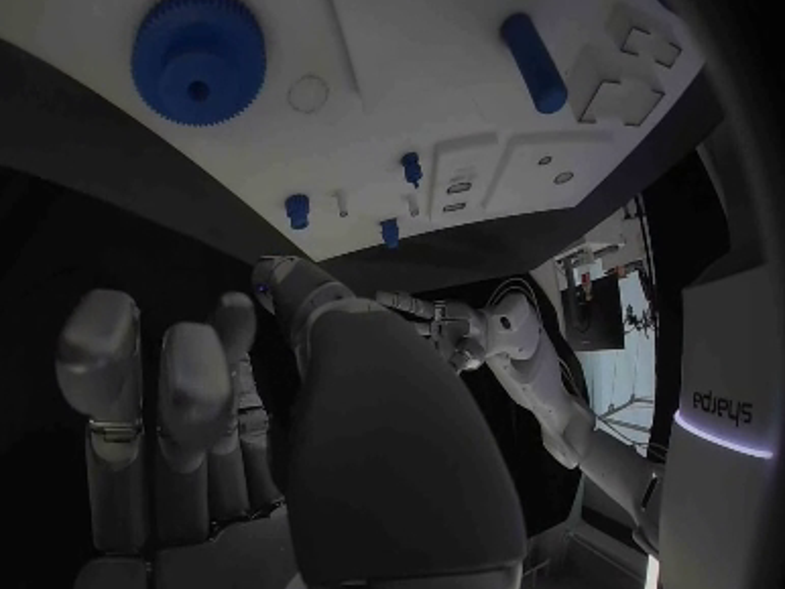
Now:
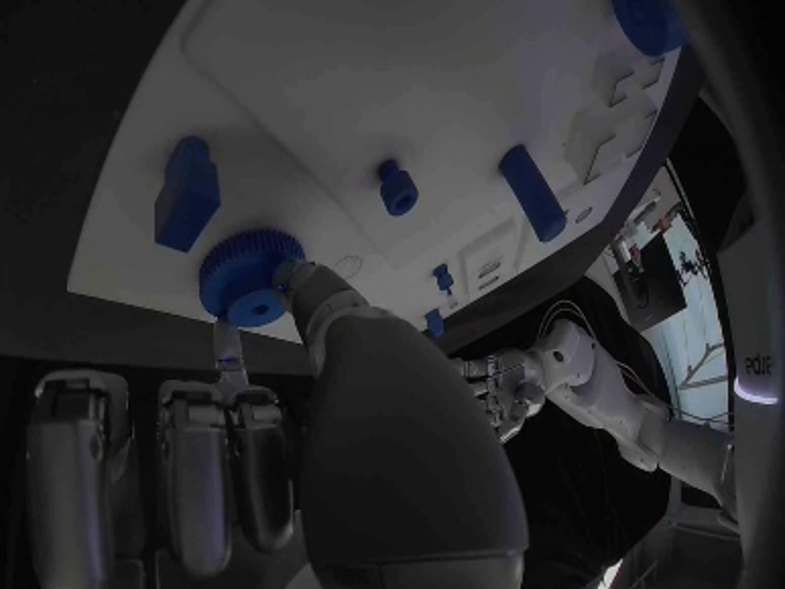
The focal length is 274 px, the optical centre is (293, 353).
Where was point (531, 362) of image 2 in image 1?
[477, 321]
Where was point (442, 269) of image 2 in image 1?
[412, 157]
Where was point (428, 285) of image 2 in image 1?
[393, 174]
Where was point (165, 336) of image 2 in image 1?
[87, 135]
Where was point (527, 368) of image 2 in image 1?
[472, 325]
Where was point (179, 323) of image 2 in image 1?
[105, 118]
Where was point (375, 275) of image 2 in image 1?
[339, 126]
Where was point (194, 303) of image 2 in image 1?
[124, 83]
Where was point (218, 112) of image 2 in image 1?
out of view
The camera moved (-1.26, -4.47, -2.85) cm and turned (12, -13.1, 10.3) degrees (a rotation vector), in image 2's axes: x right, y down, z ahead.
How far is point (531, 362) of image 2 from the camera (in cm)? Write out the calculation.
In image 1: (477, 321)
Lens distortion: too large to triangulate
Depth ≈ 32.4 cm
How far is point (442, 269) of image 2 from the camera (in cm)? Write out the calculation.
In image 1: (412, 157)
Lens distortion: too large to triangulate
Depth ≈ 20.8 cm
